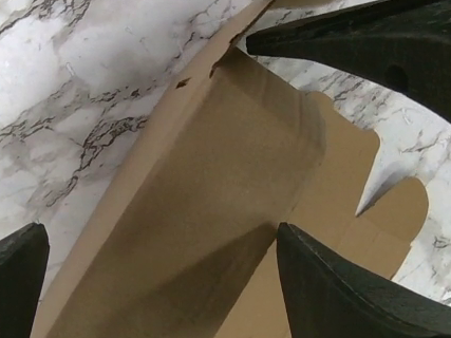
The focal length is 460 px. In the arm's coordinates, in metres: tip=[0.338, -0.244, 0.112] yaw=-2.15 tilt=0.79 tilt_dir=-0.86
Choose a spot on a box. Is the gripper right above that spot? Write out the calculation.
Box: pixel (248, 158)
Spot straight below the gripper: (160, 233)
Offset right in the picture: about 0.027 m
Offset up in the picture: about 0.024 m
Picture right, in the arm's axes = (cos(yaw), sin(yaw)) = (cos(-2.15), sin(-2.15)) = (-0.547, -0.837)
Picture up, in the arm's axes = (-sin(yaw), cos(yaw)) = (0.837, -0.547)
Move = offset right * picture right + offset up * picture up = 0.027 * (-0.547, -0.837) + 0.024 * (0.837, -0.547) = (0.005, -0.036) m
Goal = tip + move = (0.338, -0.244) + (0.005, -0.036) = (0.343, -0.280) m
Distance to move = sqrt(0.005^2 + (-0.036)^2) = 0.036 m
Lined up (within 0.02 m)? 0.036 >= 0.02, so no
